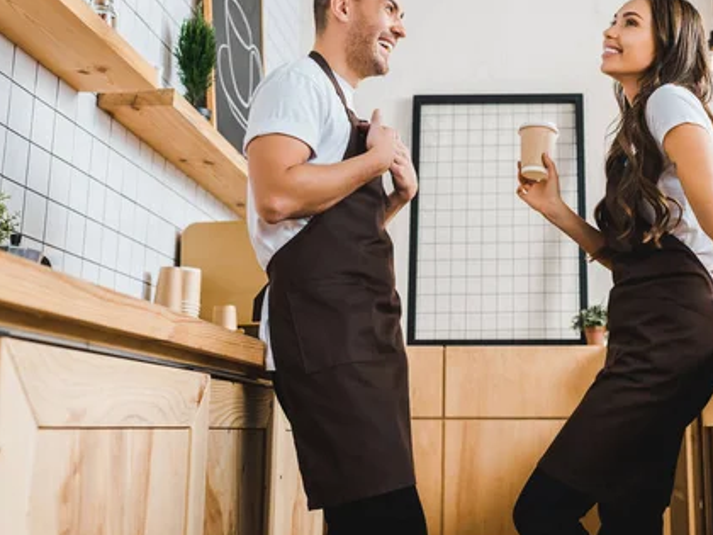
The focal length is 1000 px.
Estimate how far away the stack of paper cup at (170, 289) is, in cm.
251.2
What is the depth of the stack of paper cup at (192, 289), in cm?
253.1
